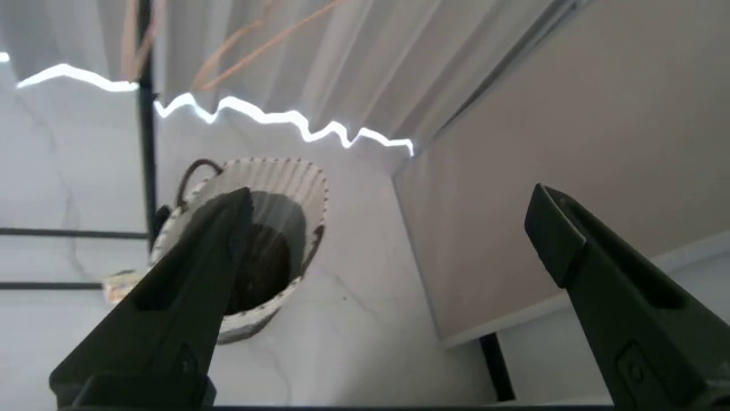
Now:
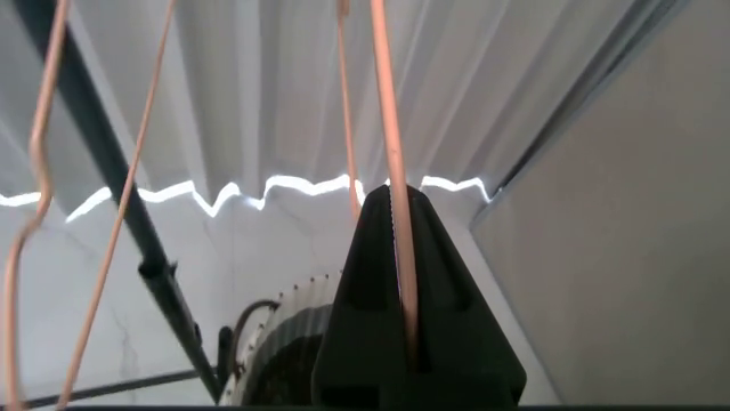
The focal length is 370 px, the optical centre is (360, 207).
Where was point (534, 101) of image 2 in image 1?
[461, 80]
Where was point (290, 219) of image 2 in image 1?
[237, 136]
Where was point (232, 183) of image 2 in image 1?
[188, 93]
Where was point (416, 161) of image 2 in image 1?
[357, 111]
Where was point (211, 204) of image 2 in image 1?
[164, 106]
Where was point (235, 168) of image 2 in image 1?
[193, 79]
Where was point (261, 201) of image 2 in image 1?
[212, 116]
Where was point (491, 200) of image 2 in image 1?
[414, 156]
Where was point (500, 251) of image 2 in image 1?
[410, 199]
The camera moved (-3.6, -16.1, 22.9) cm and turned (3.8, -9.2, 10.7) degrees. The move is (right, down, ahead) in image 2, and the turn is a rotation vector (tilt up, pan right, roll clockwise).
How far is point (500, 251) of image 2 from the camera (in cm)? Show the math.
Match in image 1: (410, 199)
Lens distortion: small
Corrected for the turn = (410, 199) rotated by (-3.8, 9.2, -10.7) degrees = (472, 208)
Parallax in y = 208 - 251 = -43 px
Pixels from centre = 208 - 207 = 1 px
Depth = (focal length * move down - pixels from centre * move ahead) / parallax = (370 * (-16.1) - 1 * 22.9) / (-43) = (-5957 - 22.9) / (-43) = -5979.9 / (-43) = 139.1 cm
